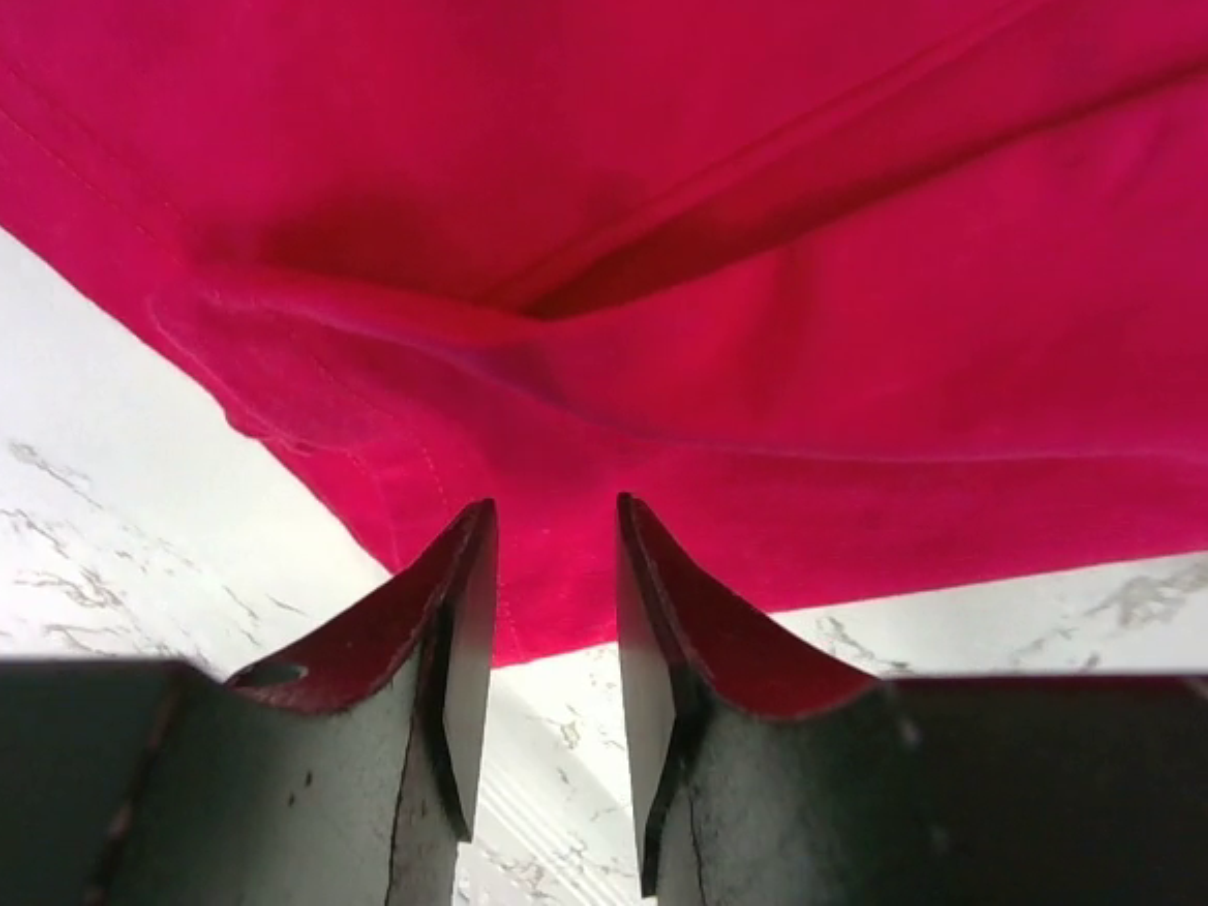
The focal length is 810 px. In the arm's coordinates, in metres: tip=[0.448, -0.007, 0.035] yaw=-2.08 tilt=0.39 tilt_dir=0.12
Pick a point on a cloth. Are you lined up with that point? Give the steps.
Cloth: at (787, 228)
Going straight down, the gripper lands at: (568, 472)
Offset right in the picture ≈ 0.035 m
Offset up in the picture ≈ 0.052 m
Picture right, in the arm's axes = (cos(yaw), sin(yaw)) = (cos(-2.08), sin(-2.08)) = (-0.487, -0.873)
Picture up, in the arm's axes = (-sin(yaw), cos(yaw)) = (0.873, -0.487)
Move = offset right · picture right + offset up · picture up = 0.035 · (-0.487, -0.873) + 0.052 · (0.873, -0.487) = (0.028, -0.056) m
Goal = tip + move = (0.448, -0.007) + (0.028, -0.056) = (0.476, -0.063) m
Length of the move = √(0.028² + (-0.056)²) = 0.063 m
Lined up (within 0.02 m)? 0.063 ≥ 0.02, so no
